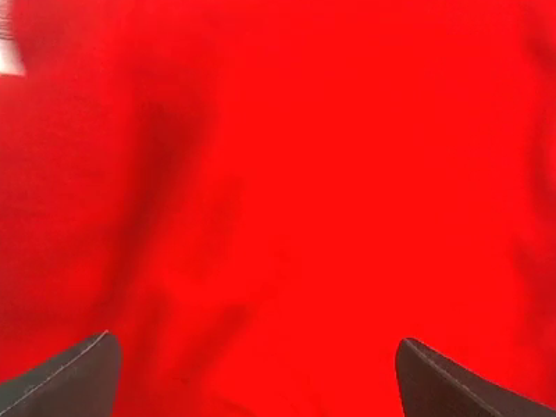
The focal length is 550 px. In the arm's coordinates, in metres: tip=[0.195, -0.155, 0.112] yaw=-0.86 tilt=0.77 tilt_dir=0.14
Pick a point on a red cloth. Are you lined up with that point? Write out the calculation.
Red cloth: pixel (266, 161)
Where the gripper would land if lowered vertically: (151, 276)
Error right in the image ≈ 0.051 m
Error up in the image ≈ 0.047 m
Image right, in the arm's axes = (cos(yaw), sin(yaw)) = (cos(-0.86), sin(-0.86)) = (0.652, -0.758)
Image up, in the arm's axes = (-sin(yaw), cos(yaw)) = (0.758, 0.652)
Move = error right × image right + error up × image up = 0.051 × (0.652, -0.758) + 0.047 × (0.758, 0.652) = (0.069, -0.008) m
Goal = tip + move = (0.195, -0.155) + (0.069, -0.008) = (0.264, -0.163) m
Length of the move = √(0.069² + (-0.008)²) = 0.069 m
Lined up (within 0.02 m)? 0.069 ≥ 0.02, so no
